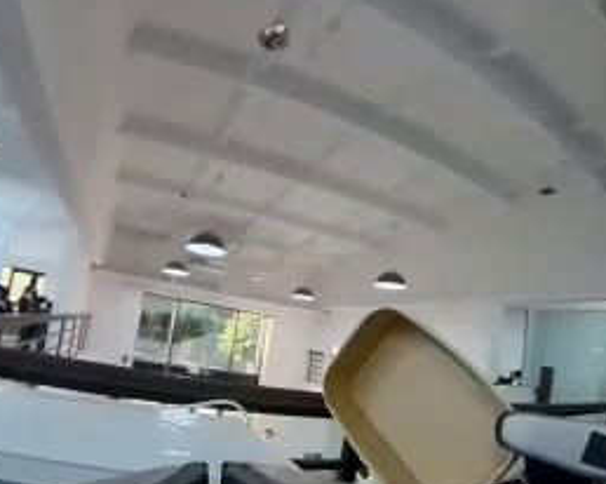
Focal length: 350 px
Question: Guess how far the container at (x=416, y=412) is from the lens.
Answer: 0.29 m.

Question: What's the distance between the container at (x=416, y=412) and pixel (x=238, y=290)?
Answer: 6.25 m.

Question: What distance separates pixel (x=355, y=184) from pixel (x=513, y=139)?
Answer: 2.37 m.

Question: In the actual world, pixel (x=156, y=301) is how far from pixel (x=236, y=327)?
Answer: 1.50 m.

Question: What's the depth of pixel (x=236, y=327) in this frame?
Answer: 6.08 m.

